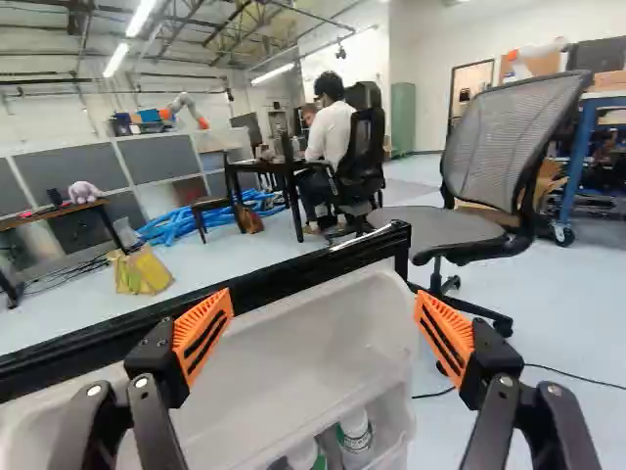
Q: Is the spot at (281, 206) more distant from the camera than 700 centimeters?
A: no
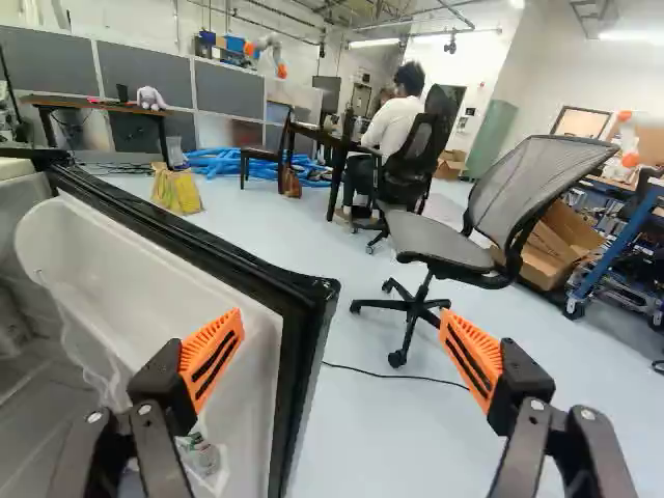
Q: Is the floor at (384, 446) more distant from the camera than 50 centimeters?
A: yes
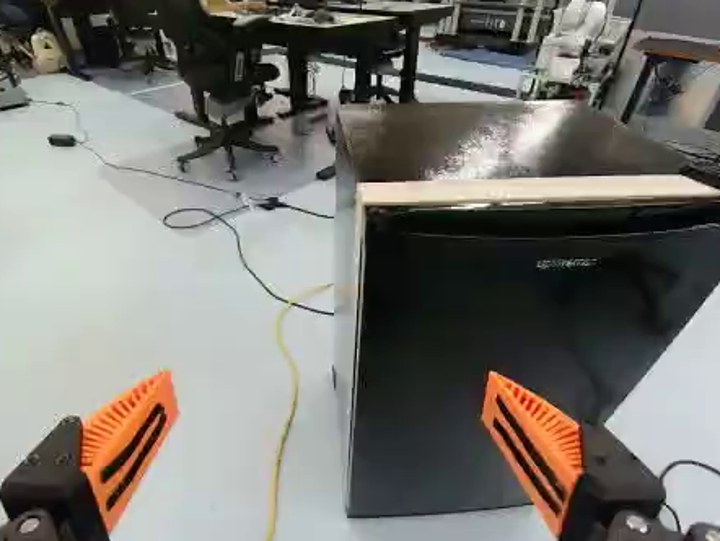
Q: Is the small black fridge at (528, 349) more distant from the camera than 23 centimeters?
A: yes
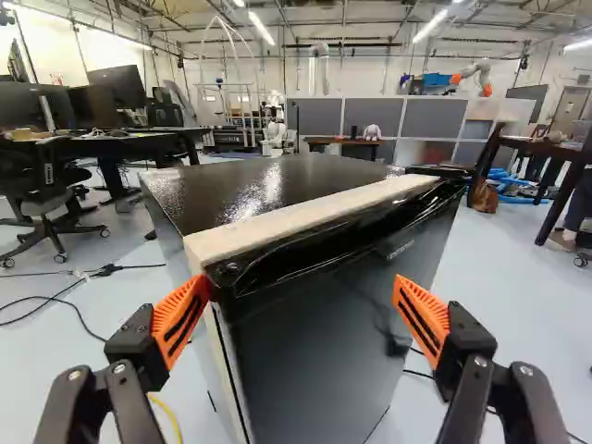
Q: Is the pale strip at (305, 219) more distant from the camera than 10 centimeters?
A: yes
